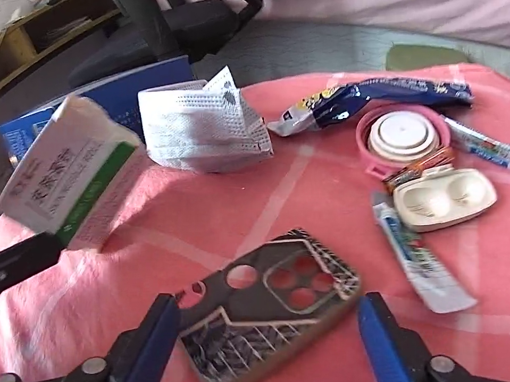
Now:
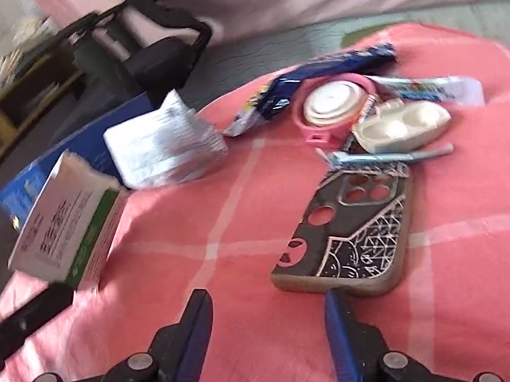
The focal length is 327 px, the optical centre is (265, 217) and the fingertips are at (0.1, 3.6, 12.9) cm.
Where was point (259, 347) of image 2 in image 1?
out of view
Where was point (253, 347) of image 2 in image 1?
out of view
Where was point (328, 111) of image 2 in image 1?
[397, 145]
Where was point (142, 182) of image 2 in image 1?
[169, 160]
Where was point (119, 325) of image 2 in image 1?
[112, 316]
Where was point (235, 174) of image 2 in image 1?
[275, 181]
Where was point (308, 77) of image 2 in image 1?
[379, 97]
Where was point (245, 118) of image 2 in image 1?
[299, 120]
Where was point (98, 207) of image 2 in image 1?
[105, 162]
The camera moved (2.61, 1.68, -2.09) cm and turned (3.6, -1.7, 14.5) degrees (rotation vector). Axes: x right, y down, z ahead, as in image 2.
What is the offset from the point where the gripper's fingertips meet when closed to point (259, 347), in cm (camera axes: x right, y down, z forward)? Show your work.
Match in image 1: out of view, so can't triangulate
Depth by eye ≈ 11.2 cm
Right of the camera ≈ -0.2 cm
Down from the camera ≈ 4.7 cm
Offset = (right, down, depth) - fingertips = (-0.2, 4.7, 11.2) - (0.1, 3.6, 12.9) = (-0.3, 1.1, -1.7) cm
Would the fingertips close on that exact spot? yes
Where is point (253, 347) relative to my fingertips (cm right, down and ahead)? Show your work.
Match in image 1: out of view, so can't triangulate
Depth by eye ≈ 11.3 cm
Right of the camera ≈ -0.4 cm
Down from the camera ≈ 4.8 cm
Offset = (right, down, depth) - fingertips = (-0.4, 4.8, 11.3) - (0.1, 3.6, 12.9) = (-0.5, 1.2, -1.6) cm
Would the fingertips close on that exact spot? yes
